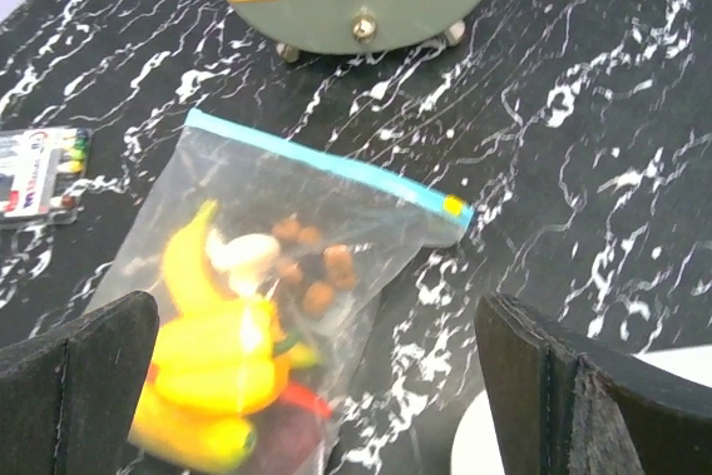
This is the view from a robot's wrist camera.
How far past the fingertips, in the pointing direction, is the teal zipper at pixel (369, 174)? 24.2 cm.
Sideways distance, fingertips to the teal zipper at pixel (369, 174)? Right by 3.2 cm.
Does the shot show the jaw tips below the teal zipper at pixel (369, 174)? Yes.
